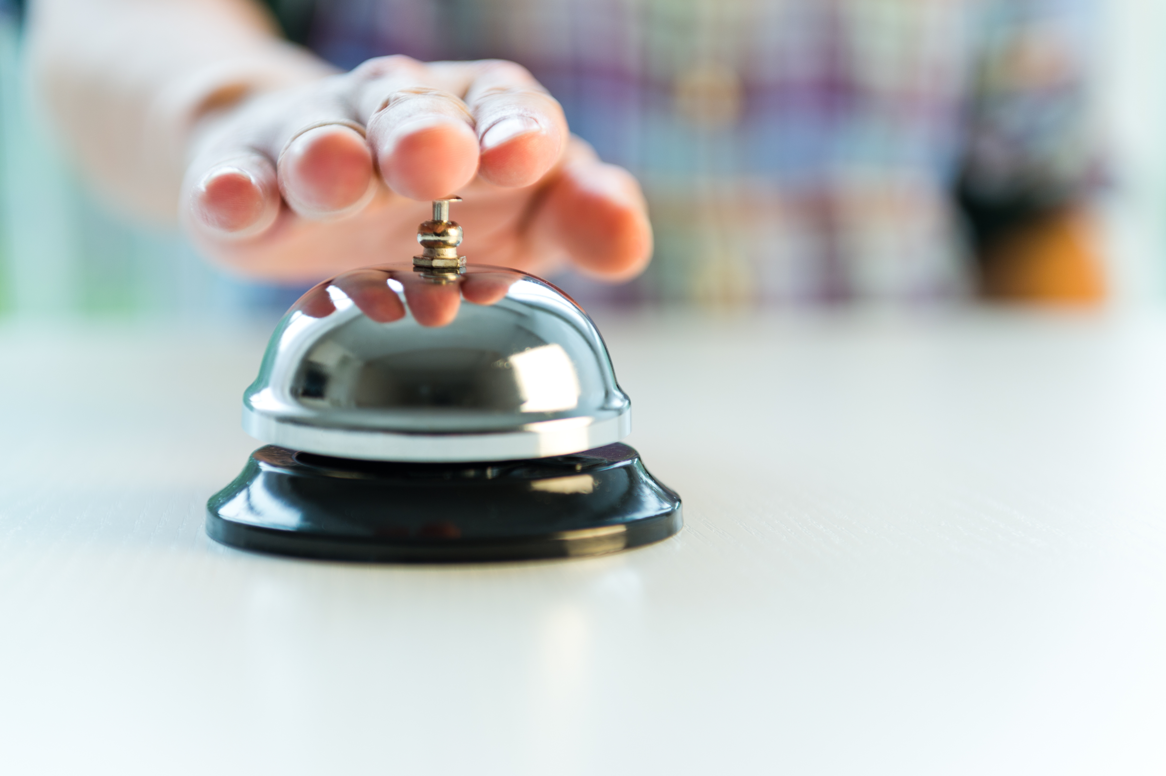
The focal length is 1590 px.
Let me know the depth of the chrome bell dome. Round it. Estimated at 28 cm.
What size is the black bell base along its longest edge? Round it. Approximately 8 cm.
Ignore everything else; how wide is the chrome bell dome? Round it. 6 cm, roughly.
Give me the depth of the black bell base. Round it. Around 28 cm.
